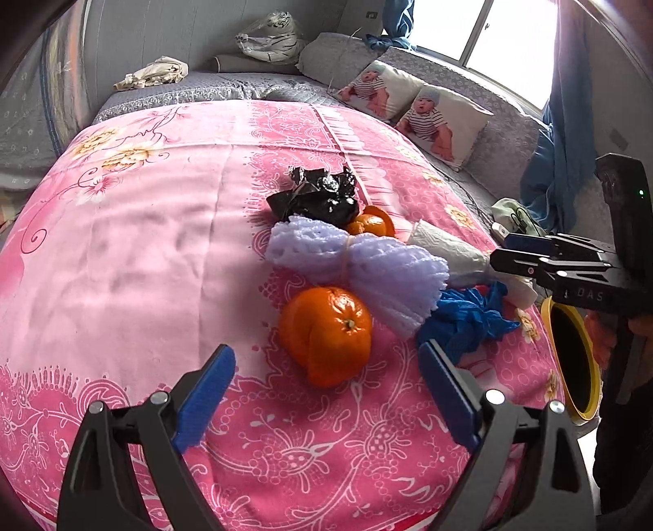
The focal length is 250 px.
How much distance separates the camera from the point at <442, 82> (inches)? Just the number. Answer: 37
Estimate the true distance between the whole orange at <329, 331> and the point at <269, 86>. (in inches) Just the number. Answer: 59
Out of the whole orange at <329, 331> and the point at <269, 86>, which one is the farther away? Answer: point at <269, 86>
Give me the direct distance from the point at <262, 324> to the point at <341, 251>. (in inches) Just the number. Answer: 3
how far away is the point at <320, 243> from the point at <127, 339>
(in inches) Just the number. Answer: 6
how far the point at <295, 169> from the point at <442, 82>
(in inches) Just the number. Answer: 53
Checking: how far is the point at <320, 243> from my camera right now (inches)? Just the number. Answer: 6
